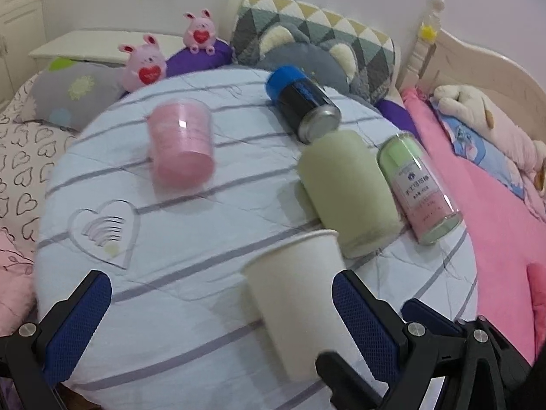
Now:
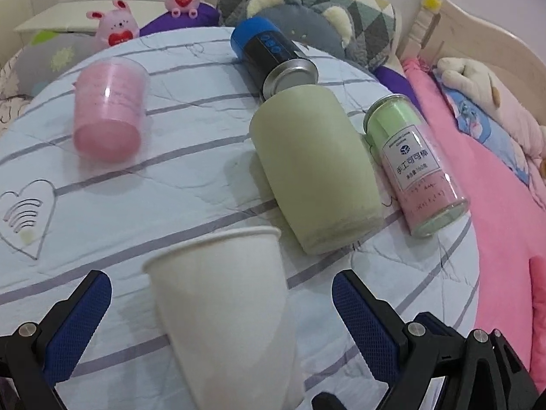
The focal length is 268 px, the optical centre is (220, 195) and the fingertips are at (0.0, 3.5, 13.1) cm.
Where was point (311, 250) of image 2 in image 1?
[348, 254]
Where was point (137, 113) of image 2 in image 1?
[211, 147]
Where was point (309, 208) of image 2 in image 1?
[348, 222]
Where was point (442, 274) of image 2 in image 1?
[445, 273]
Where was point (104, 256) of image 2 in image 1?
[190, 264]
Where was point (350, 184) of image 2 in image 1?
[377, 203]
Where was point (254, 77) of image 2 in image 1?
[288, 119]
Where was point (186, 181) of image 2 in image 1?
[248, 204]
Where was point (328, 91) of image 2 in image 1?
[356, 135]
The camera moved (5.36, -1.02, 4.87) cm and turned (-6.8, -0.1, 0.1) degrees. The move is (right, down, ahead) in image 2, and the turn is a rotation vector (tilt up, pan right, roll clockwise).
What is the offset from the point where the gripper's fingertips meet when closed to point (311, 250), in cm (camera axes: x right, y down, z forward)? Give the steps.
In image 1: (348, 254)
Lens distortion: too large to triangulate
Estimated depth ≈ 16.5 cm
Right of the camera ≈ 5.9 cm
Down from the camera ≈ 3.6 cm
Offset = (right, down, depth) − fingertips = (5.9, 3.6, 16.5) − (0.0, 3.5, 13.1) = (5.9, 0.1, 3.4) cm
Would the fingertips close on that exact spot? no
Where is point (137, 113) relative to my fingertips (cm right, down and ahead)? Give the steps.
In image 1: (211, 147)
Lens distortion: too large to triangulate
Estimated depth ≈ 18.5 cm
Right of the camera ≈ -6.1 cm
Down from the camera ≈ -6.1 cm
Offset = (right, down, depth) − fingertips = (-6.1, -6.1, 18.5) − (0.0, 3.5, 13.1) = (-6.1, -9.6, 5.4) cm
Would the fingertips close on that exact spot? no
